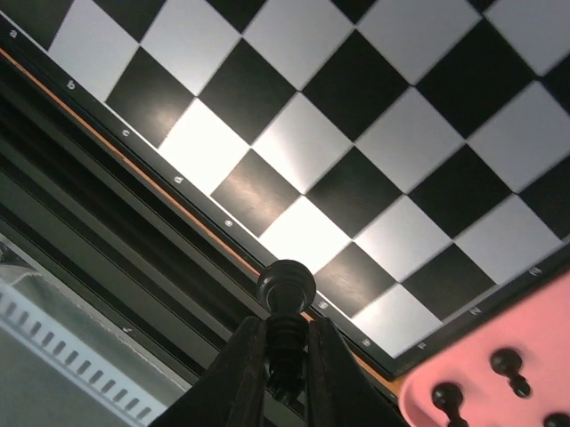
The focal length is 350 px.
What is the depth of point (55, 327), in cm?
23.8
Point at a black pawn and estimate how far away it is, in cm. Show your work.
Pixel: (446, 395)
Edges: (438, 407), (461, 403)
Apparent span = √((461 − 438)² + (407 − 403)²) = 23 px
Physical span ≈ 1.3 cm
Distance from the camera = focal length × physical span ÷ apparent span = 350 × 1.3 ÷ 23 = 19.8 cm
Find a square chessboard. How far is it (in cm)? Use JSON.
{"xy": [378, 142], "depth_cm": 14.5}
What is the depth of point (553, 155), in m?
0.137
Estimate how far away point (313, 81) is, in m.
0.141
